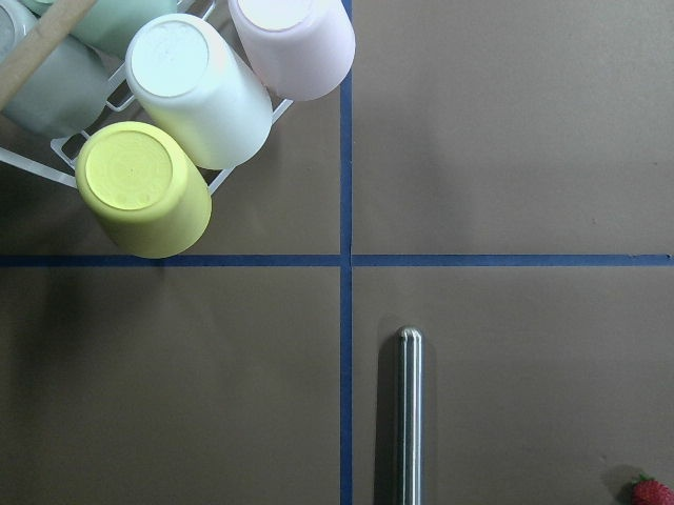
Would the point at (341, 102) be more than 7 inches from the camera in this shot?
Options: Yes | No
Yes

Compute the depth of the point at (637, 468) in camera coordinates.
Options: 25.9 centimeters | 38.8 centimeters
38.8 centimeters

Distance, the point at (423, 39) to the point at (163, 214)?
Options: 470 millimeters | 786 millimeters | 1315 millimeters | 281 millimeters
281 millimeters

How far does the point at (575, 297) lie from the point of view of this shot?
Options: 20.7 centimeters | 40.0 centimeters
40.0 centimeters

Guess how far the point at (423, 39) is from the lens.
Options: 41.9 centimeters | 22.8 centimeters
41.9 centimeters

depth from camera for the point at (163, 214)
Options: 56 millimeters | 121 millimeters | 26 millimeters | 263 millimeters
263 millimeters

